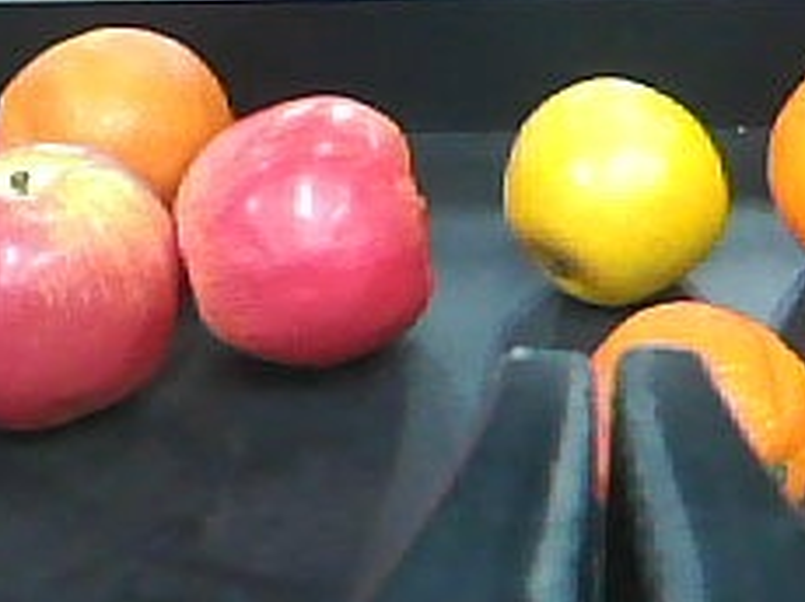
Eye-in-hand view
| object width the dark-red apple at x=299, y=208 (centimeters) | 8.0 |
